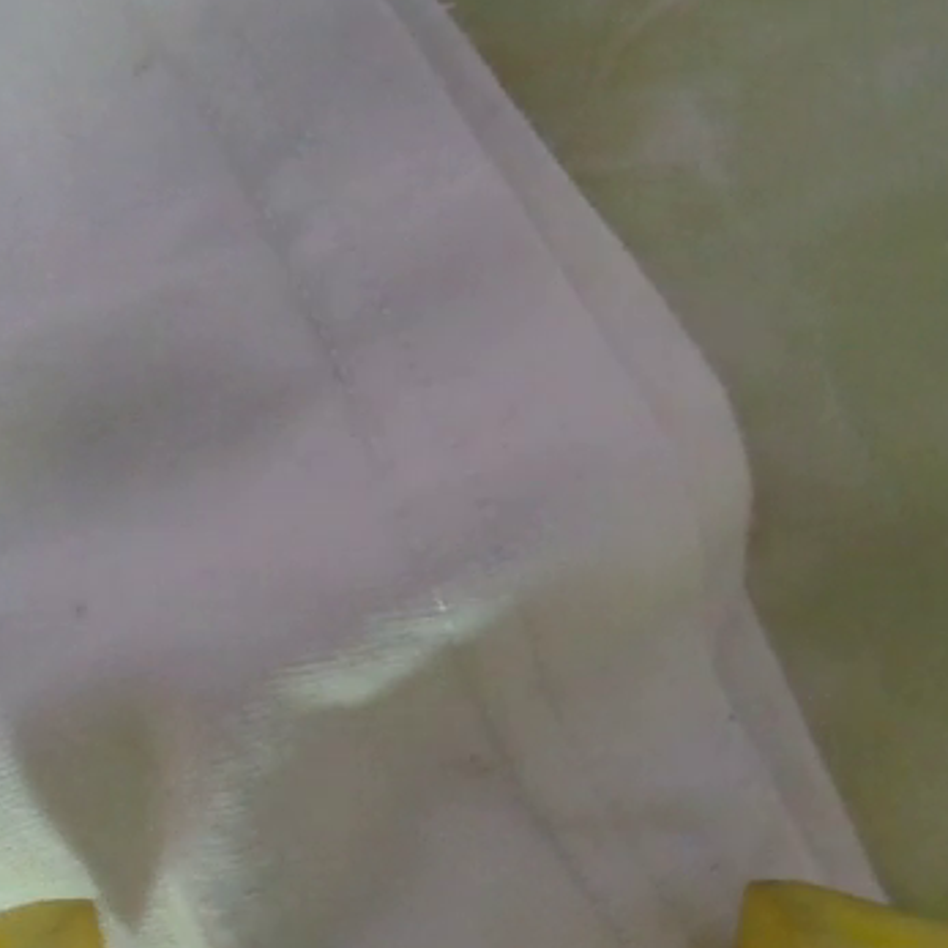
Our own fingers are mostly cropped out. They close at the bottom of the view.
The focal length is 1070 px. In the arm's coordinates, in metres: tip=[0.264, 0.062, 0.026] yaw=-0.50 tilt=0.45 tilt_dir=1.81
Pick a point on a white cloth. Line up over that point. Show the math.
White cloth: pixel (116, 454)
Spot straight below the gripper: (435, 920)
Error right in the picture: about -0.032 m
Error up in the picture: about 0.043 m
Picture right, in the arm's axes = (cos(yaw), sin(yaw)) = (cos(-0.50), sin(-0.50)) = (0.878, -0.479)
Picture up, in the arm's axes = (-sin(yaw), cos(yaw)) = (0.479, 0.878)
Move = error right * picture right + error up * picture up = -0.032 * (0.878, -0.479) + 0.043 * (0.479, 0.878) = (-0.007, 0.053) m
New position = tip + move = (0.264, 0.062) + (-0.007, 0.053) = (0.257, 0.115) m
Length of the move = sqrt((-0.007)^2 + 0.053^2) = 0.053 m
Lined up before moving (within 0.02 m)? 0.053 >= 0.02, so no
